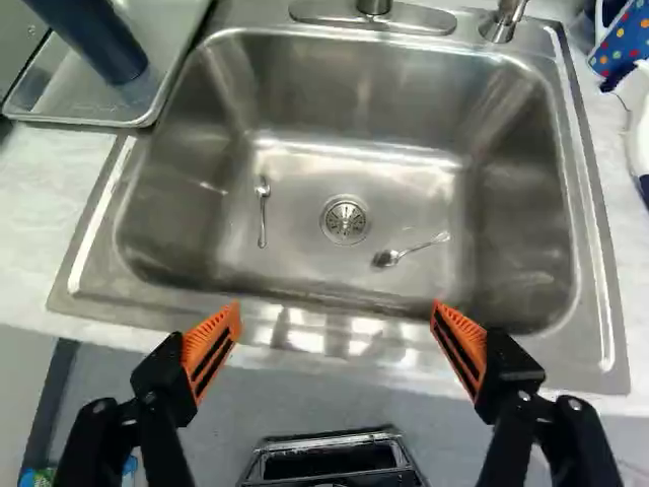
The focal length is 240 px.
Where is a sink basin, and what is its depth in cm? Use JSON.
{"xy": [313, 217], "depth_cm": 51.7}
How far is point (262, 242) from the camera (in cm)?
49.7
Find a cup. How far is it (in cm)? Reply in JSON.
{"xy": [99, 42], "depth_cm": 28.7}
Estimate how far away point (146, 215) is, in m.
0.323
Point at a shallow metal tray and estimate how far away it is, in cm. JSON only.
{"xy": [153, 97], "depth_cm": 32.8}
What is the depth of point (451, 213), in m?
0.501
